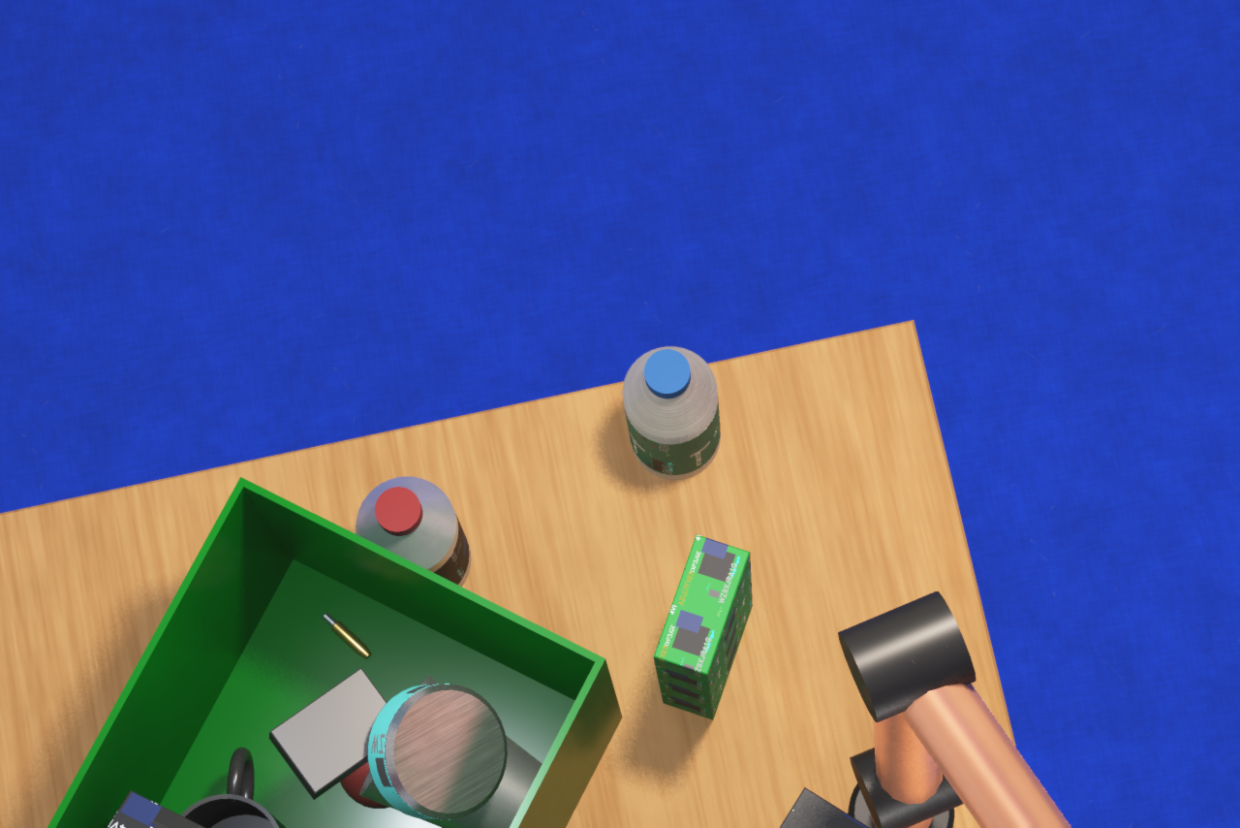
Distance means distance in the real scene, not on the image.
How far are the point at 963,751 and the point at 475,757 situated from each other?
0.40m

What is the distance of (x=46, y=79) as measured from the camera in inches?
127.89

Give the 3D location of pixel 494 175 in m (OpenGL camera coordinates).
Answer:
(-0.123, 0.233, -3.200)

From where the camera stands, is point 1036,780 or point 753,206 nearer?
point 1036,780

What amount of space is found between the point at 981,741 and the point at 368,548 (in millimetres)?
462

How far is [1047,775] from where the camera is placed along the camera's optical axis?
9.921 feet

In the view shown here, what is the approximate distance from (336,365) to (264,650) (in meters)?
0.93

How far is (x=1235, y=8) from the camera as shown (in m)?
3.21

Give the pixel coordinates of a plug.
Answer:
(348, 636)

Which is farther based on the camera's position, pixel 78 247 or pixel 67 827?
pixel 78 247

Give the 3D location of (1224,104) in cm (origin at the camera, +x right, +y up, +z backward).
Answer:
(58.9, 30.2, -318.2)

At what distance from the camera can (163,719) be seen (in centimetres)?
213.7

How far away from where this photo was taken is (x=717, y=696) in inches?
86.52

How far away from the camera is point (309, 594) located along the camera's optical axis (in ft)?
7.43

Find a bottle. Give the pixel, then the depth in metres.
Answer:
[417,526], 2.126 metres

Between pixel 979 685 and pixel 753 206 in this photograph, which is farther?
pixel 753 206

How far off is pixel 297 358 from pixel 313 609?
36.47 inches

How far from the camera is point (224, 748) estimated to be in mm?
2239

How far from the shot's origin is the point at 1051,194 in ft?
10.39
